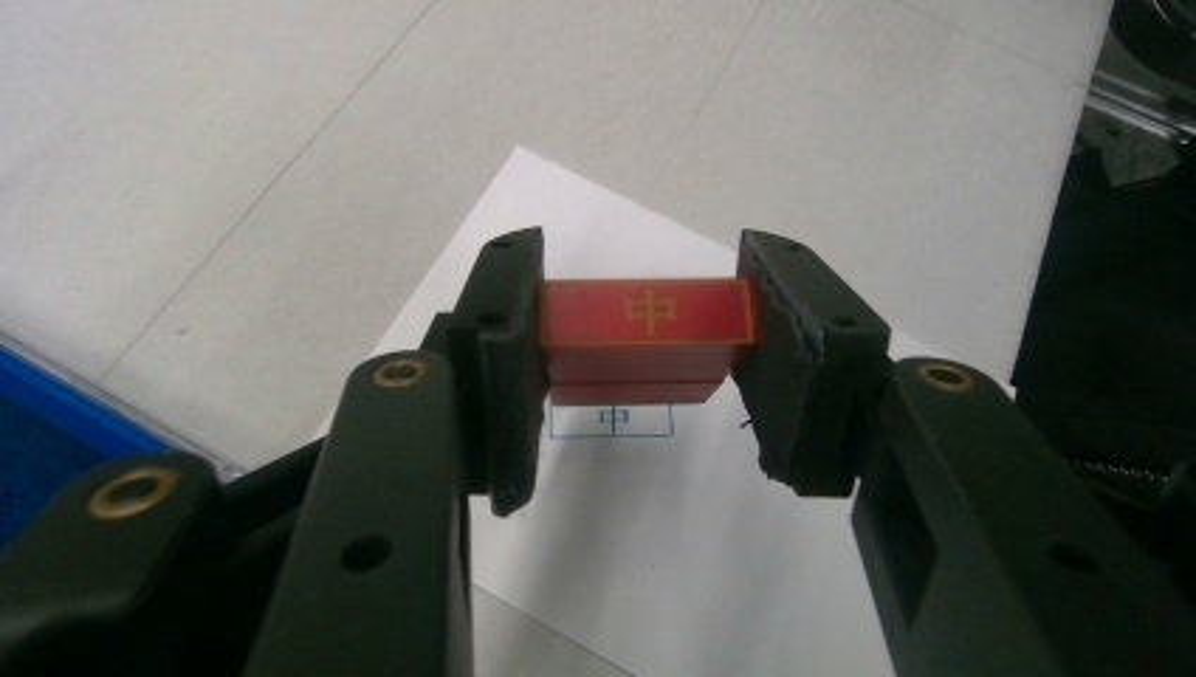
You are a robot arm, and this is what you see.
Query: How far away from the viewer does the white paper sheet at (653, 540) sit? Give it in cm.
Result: about 14.0 centimetres
